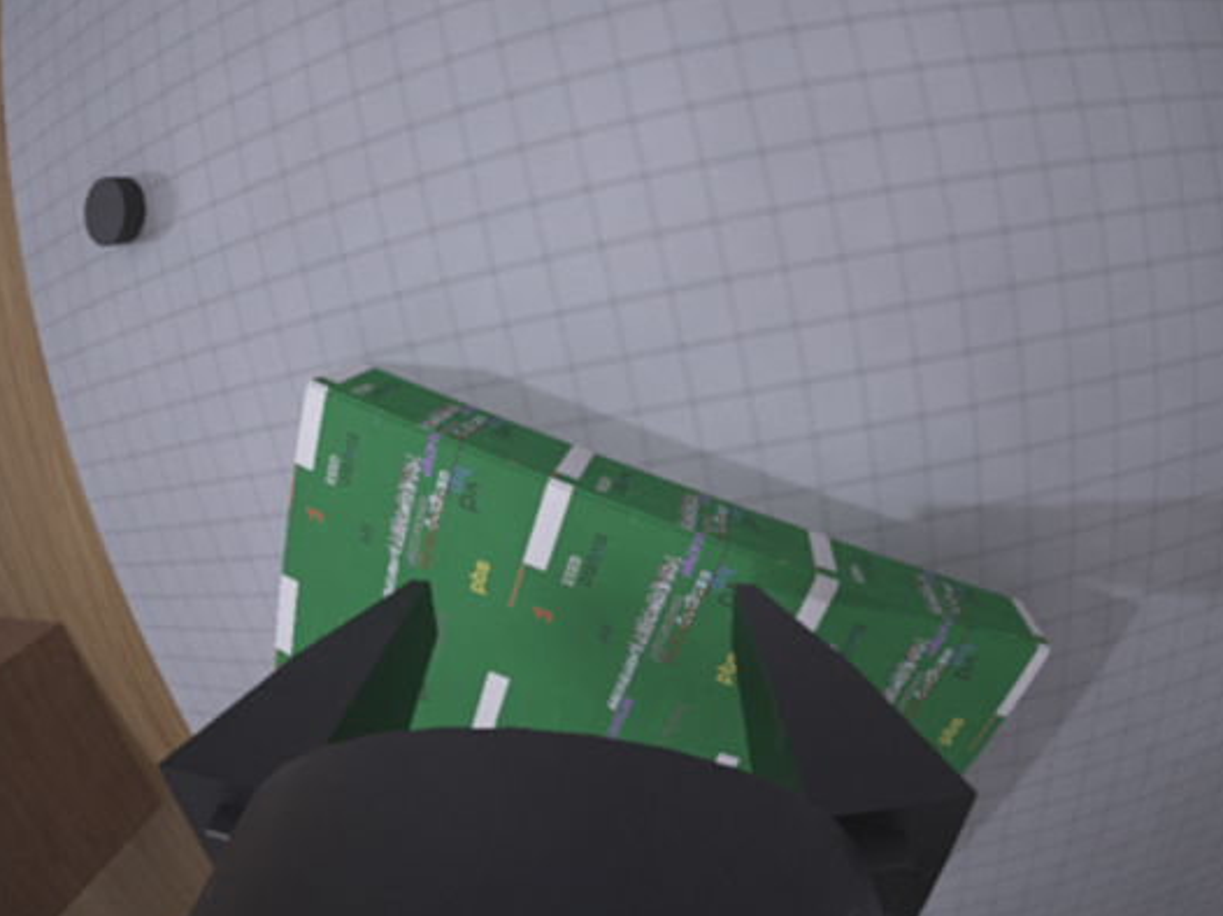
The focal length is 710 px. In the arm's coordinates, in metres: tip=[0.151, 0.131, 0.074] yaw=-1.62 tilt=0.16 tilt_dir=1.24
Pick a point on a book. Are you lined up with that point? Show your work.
Book: at (605, 582)
Going straight down, the gripper lands at: (611, 538)
Gap right in the picture ≈ -0.001 m
Gap up in the picture ≈ -0.013 m
Picture right, in the arm's axes = (cos(yaw), sin(yaw)) = (cos(-1.62), sin(-1.62)) = (-0.049, -0.999)
Picture up, in the arm's axes = (-sin(yaw), cos(yaw)) = (0.999, -0.049)
Move = gap right × picture right + gap up × picture up = -0.001 × (-0.049, -0.999) + (-0.013) × (0.999, -0.049) = (-0.013, 0.002) m
New position = tip + move = (0.151, 0.131) + (-0.013, 0.002) = (0.138, 0.133) m
Distance to move = √((-0.013)² + 0.002²) = 0.013 m
Lined up (within 0.02 m)? 0.013 < 0.02, so yes
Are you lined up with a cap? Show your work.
Cap: at (115, 210)
Going straight down, the gripper lands at: (611, 538)
Gap right in the picture ≈ -0.178 m
Gap up in the picture ≈ 0.091 m
Picture right, in the arm's axes = (cos(yaw), sin(yaw)) = (cos(-1.62), sin(-1.62)) = (-0.049, -0.999)
Picture up, in the arm's axes = (-sin(yaw), cos(yaw)) = (0.999, -0.049)
Move = gap right × picture right + gap up × picture up = -0.178 × (-0.049, -0.999) + 0.091 × (0.999, -0.049) = (0.100, 0.173) m
New position = tip + move = (0.151, 0.131) + (0.100, 0.173) = (0.251, 0.304) m
Distance to move = √(0.100² + 0.173²) = 0.200 m
Lined up (within 0.02 m)? 0.200 ≥ 0.02, so no
